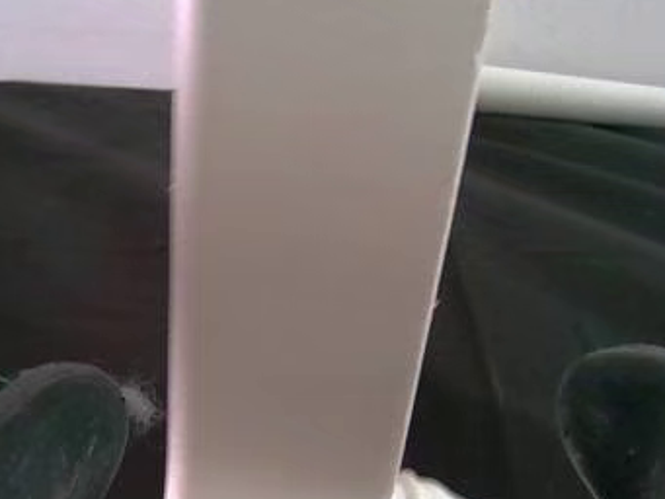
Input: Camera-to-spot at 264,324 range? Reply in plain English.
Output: It's roughly 10cm from the lens.
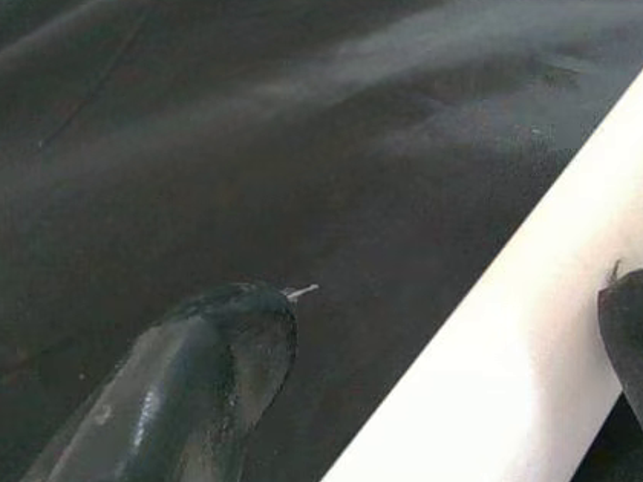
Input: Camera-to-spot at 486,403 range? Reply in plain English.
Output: It's roughly 9cm from the lens.
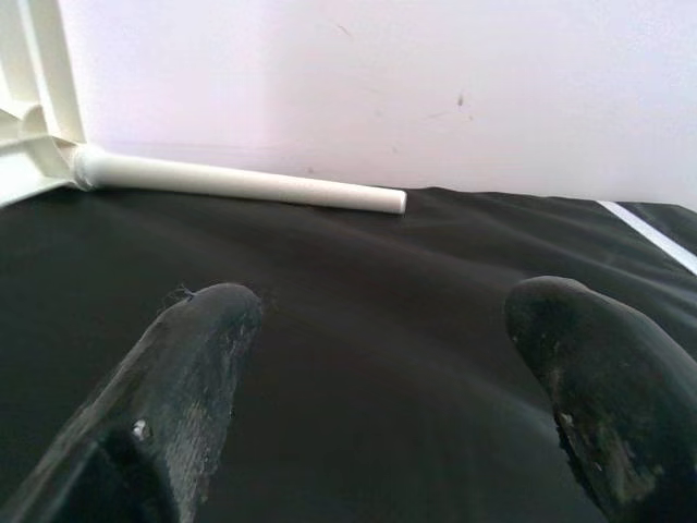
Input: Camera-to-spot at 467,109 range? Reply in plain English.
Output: It's roughly 58cm from the lens.
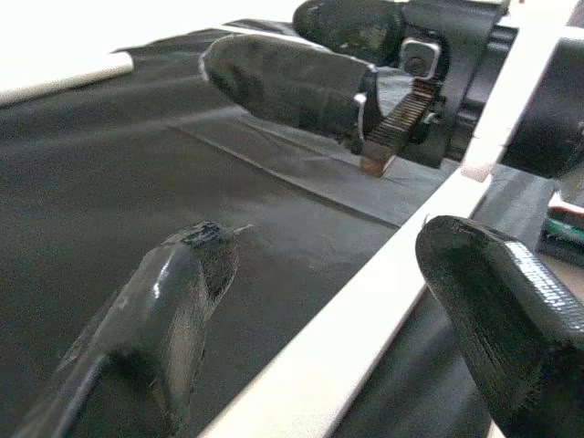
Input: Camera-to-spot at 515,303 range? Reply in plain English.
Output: It's roughly 6cm from the lens.
